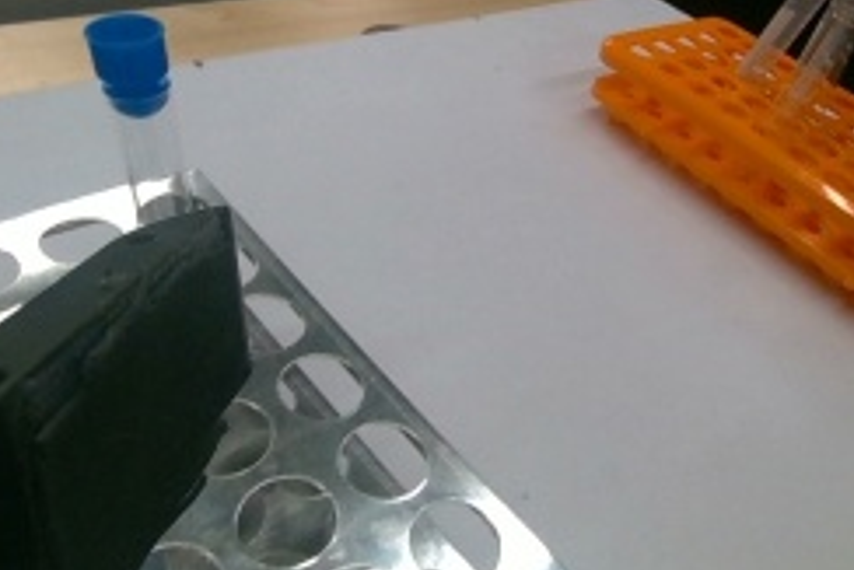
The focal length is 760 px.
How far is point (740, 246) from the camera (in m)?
0.391
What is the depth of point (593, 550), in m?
0.237
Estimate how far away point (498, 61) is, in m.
0.484
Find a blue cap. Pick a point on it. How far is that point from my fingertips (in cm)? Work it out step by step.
Where the fingertips would meet: pixel (602, 234), depth ≈ 11.2 cm
Blue cap: pixel (124, 36), depth ≈ 16.5 cm
Ahead = object depth − fingertip depth = 16.5 − 11.2 = 5.3 cm
Right of the fingertips ≈ -9.9 cm
Down from the fingertips ≈ -4.2 cm
Distance = √(ahead² + right² + down²) = √(5.3² + (-9.9)² + (-4.2)²) = 12.0 cm
